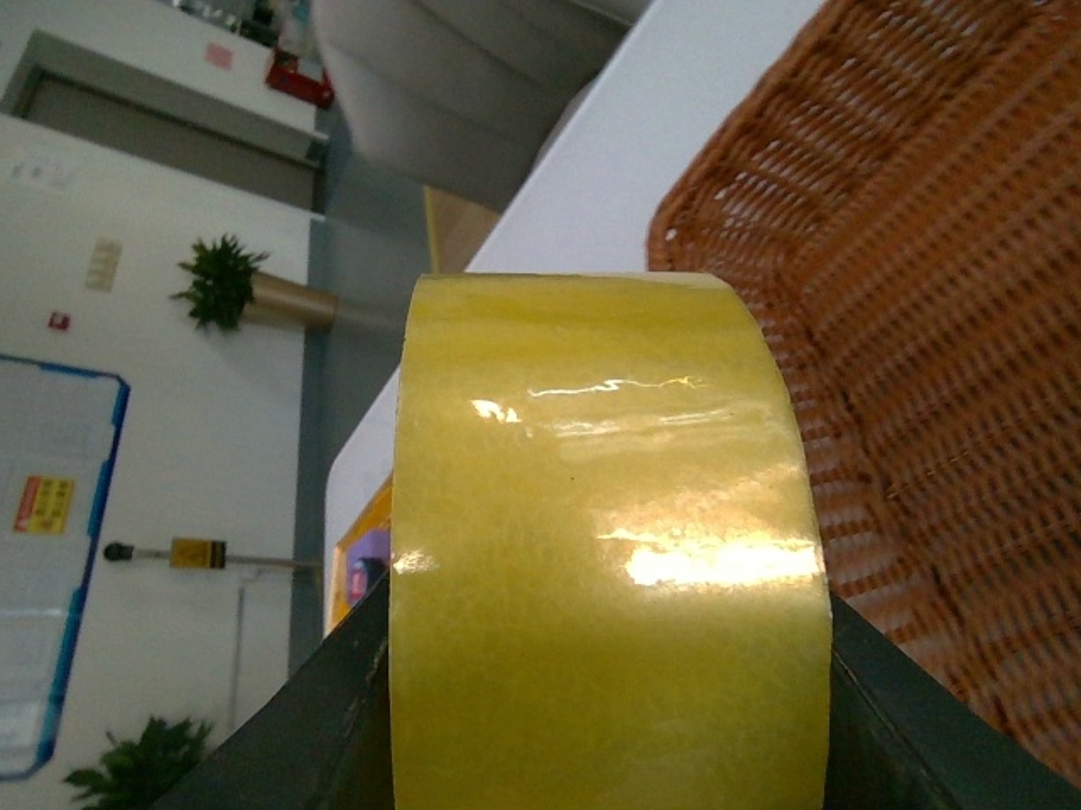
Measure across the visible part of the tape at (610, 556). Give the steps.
Real size ~ 4.7 cm
Edges: (392, 542), (820, 542)
Size in pixels = 820 - 392 = 428 px
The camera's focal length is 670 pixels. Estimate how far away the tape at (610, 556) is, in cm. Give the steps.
Distance = focal length * real size / size in pixels = 670 * 4.7 / 428 = 7.4 cm
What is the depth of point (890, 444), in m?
0.28
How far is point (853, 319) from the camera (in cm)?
30.4
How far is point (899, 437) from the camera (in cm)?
27.6
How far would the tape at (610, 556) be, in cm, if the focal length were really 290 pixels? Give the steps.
Distance = focal length * real size / size in pixels = 290 * 4.7 / 428 = 3.2 cm
